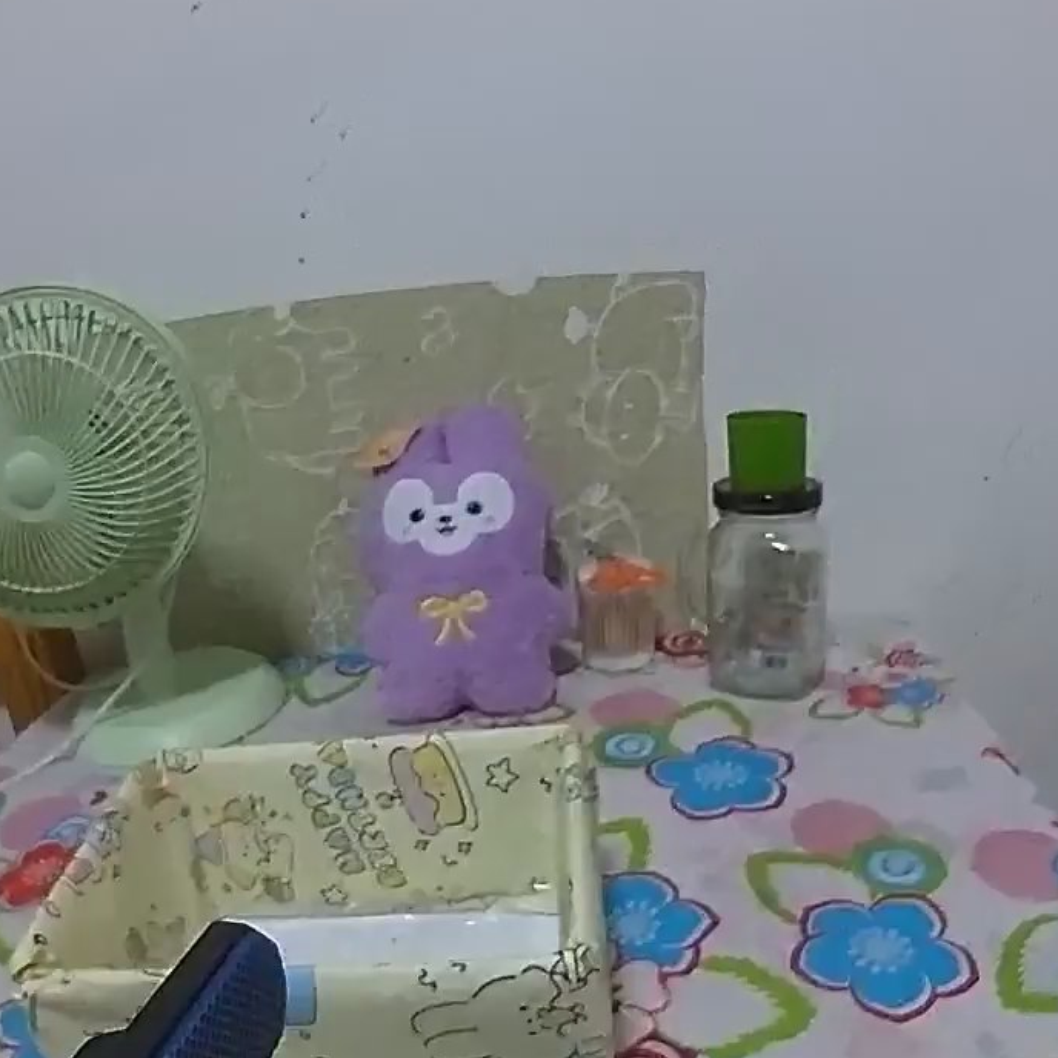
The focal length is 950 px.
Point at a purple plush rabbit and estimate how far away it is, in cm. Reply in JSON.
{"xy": [462, 618], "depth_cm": 60.3}
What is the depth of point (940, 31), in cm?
59.2
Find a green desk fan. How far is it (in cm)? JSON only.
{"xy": [51, 411], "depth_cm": 44.6}
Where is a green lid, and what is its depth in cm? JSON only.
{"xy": [769, 439], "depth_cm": 57.9}
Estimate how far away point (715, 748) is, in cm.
57.1
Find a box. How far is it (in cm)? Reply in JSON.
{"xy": [419, 875], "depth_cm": 40.1}
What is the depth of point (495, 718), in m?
0.623
